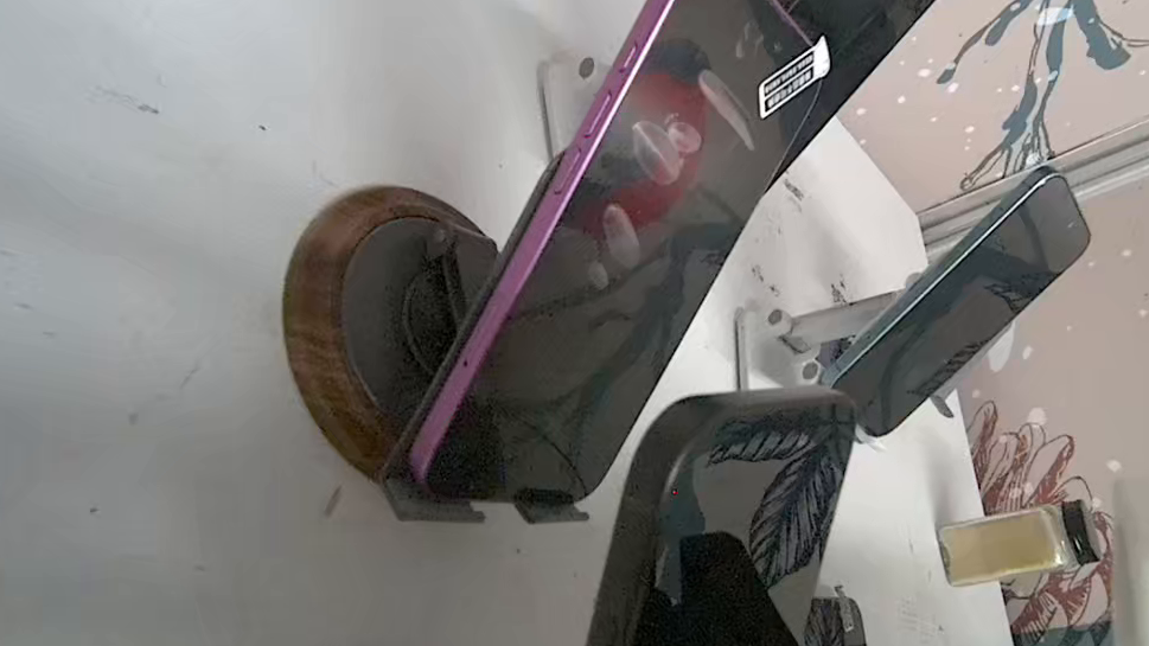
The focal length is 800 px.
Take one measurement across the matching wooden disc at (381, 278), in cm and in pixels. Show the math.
True size ≈ 7.7 cm
Endpoints: (309, 414), (427, 195)
Size in pixels = √((427 - 309)² + (414 - 195)²) = 249 px
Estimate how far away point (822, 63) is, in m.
0.232
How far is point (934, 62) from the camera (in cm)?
76.2
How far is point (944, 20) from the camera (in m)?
0.719
